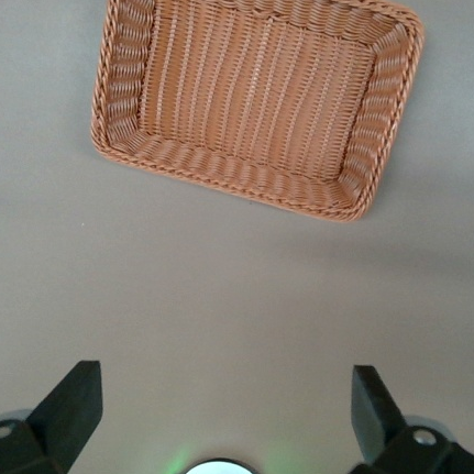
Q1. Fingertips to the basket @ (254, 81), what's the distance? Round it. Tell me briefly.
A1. Approximately 44 cm.

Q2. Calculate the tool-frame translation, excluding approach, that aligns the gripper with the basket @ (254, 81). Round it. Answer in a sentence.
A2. It's 1 cm right and 21 cm up.

